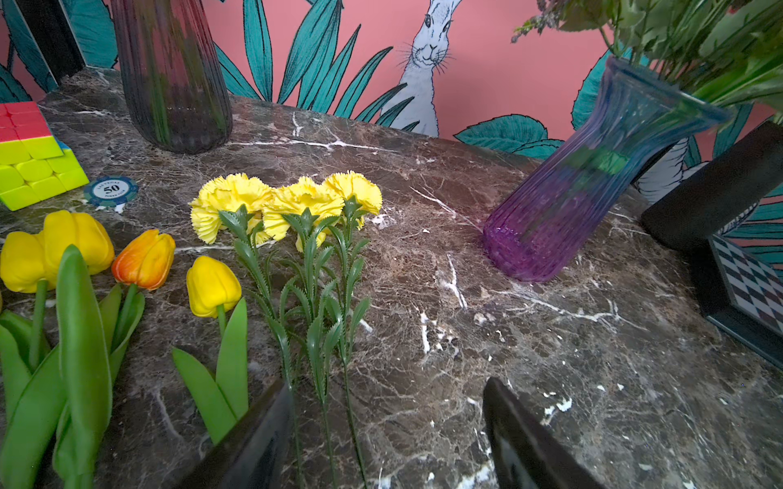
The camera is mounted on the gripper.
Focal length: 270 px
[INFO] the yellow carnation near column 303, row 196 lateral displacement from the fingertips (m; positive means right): -0.074
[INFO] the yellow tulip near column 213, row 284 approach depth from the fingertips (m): 0.105
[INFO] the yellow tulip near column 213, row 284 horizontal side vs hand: left
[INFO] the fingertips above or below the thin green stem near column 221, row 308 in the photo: below
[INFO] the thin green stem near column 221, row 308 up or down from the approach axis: down
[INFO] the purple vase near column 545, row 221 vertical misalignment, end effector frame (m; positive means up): -0.033
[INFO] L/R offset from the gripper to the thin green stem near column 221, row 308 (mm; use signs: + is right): -123
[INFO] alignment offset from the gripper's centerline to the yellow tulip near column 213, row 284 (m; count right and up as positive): -0.127, -0.034
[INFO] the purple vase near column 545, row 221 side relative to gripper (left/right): right
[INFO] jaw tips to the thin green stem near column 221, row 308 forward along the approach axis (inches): 3.9
